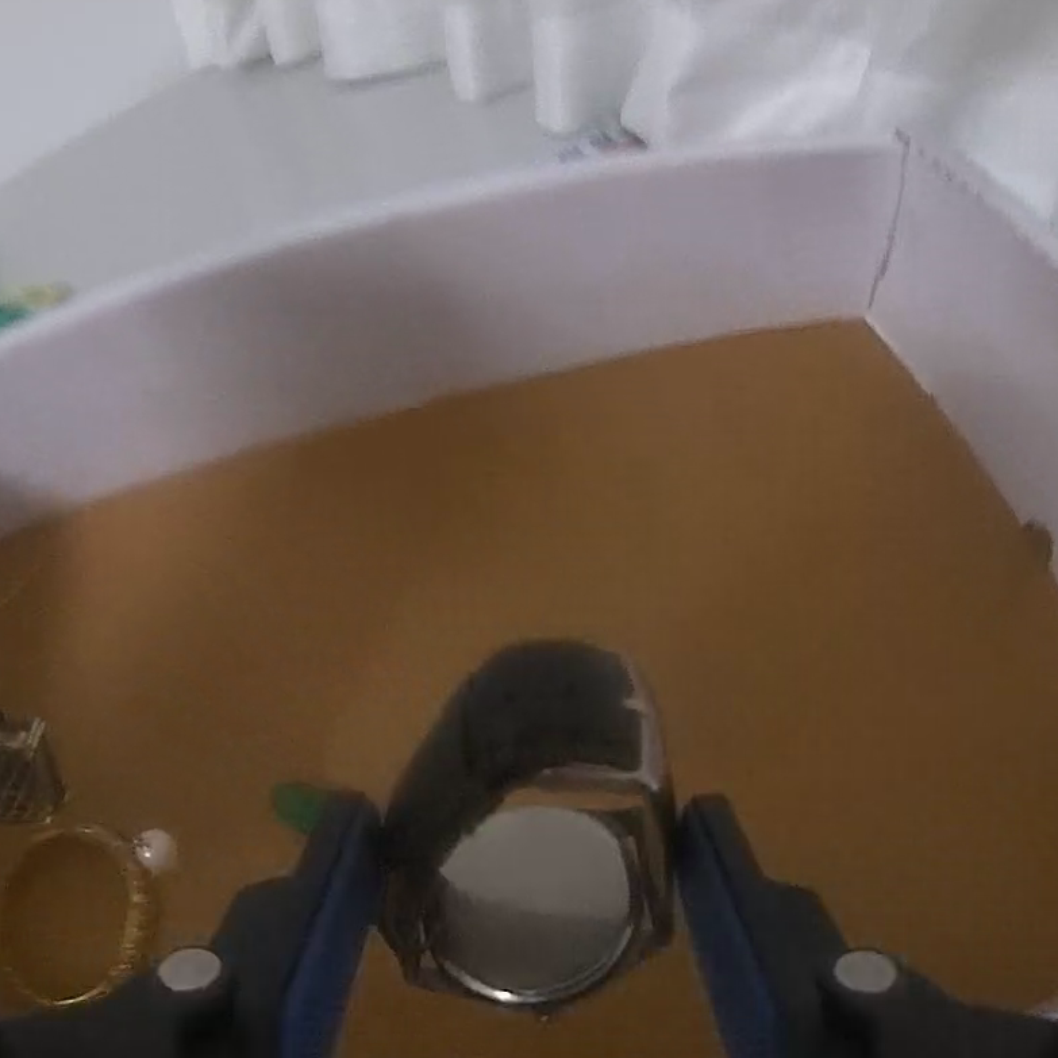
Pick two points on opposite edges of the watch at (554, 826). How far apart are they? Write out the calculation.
Real span ≈ 3.8 cm
Edges: (383, 826), (672, 826)
Span in pixels = 672 - 383 = 289 px
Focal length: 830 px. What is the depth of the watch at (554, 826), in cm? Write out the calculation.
Distance from the camera = focal length * real span / span in pixels = 830 * 3.8 / 289 = 10.9 cm
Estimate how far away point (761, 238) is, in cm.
30.9
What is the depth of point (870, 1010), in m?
0.063
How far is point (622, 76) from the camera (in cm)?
47.2
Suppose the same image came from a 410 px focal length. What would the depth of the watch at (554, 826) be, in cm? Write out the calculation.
Distance from the camera = focal length * real span / span in pixels = 410 * 3.8 / 289 = 5.4 cm
